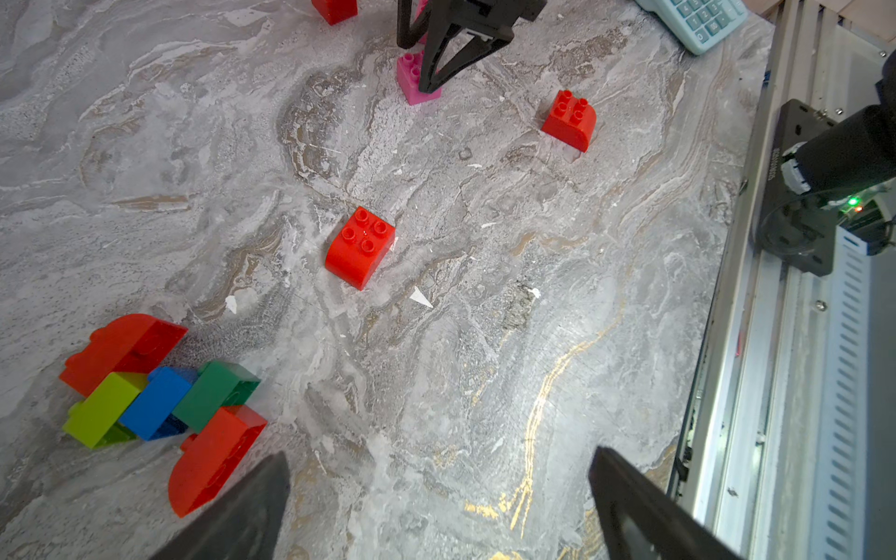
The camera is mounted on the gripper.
Prompt: Where does the lego located at (362, 243) sit, left or right, with respect to the gripper?
A) right
B) left
Response: B

Prompt: What's the forward offset of the pink brick located at (409, 61) from the fingertips along the tool axis?
A) 16.4 inches
B) 10.2 inches
C) 26.5 inches
Response: B

Prompt: Please estimate how far the lego located at (362, 243) lies ahead of the gripper tips along its pointing axis.
A) 5.7 inches
B) 3.5 inches
Response: A

Prompt: left or right for the pink brick located at (409, 61)
A) left
B) right
Response: A

Prompt: Before grasping, in my camera's picture, do I need to go up or down to point straight at the lego located at (362, 243)?
A) up
B) down
Response: A

Prompt: I want to point straight at the pink brick located at (409, 61). In my camera view, up or down?
A) down
B) up
Response: B

